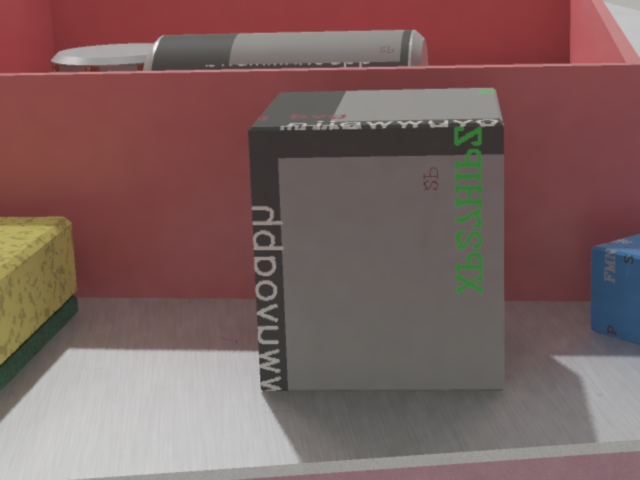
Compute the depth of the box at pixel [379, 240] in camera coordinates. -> Around 0.356 m.
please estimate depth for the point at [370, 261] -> Around 0.357 m.
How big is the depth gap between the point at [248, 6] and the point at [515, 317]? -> Around 0.606 m.
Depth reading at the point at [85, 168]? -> Around 0.452 m.
